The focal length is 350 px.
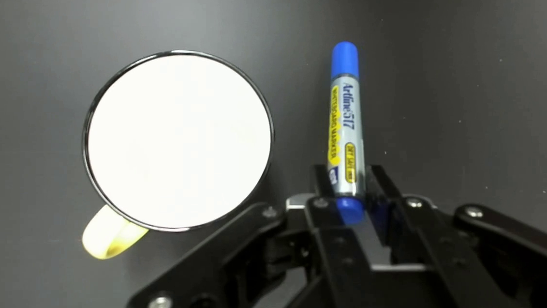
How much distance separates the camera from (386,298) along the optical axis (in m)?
0.08

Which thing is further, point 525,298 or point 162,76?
point 162,76

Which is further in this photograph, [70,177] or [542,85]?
[542,85]

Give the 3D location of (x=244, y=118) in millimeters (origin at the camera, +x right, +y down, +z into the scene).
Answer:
(-15, -18, 180)

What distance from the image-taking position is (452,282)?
8.0 centimetres

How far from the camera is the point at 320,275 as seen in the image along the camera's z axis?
91 mm

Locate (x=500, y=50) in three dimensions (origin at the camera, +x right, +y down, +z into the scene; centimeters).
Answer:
(19.5, -8.9, 29.8)

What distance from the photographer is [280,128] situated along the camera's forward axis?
27.4 centimetres

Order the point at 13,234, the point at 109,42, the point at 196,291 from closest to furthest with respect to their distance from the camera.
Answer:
1. the point at 196,291
2. the point at 13,234
3. the point at 109,42

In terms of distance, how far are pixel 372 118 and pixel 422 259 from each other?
0.20 metres

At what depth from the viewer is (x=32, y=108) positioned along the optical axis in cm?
26.5

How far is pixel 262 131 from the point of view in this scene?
18.0 centimetres

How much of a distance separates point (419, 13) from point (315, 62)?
103 millimetres

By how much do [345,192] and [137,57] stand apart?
0.20 m

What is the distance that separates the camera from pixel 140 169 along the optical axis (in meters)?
0.17

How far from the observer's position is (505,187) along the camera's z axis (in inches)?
10.96

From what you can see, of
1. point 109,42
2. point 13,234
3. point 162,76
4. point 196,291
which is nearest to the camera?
point 196,291

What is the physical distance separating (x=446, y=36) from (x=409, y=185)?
0.438 ft

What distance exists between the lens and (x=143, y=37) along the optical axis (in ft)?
0.91

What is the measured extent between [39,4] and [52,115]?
0.293ft

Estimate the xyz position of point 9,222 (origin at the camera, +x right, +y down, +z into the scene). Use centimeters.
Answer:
(-18.1, 4.7, 25.2)

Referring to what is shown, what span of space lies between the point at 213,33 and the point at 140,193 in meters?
0.16

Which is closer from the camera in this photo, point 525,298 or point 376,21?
point 525,298
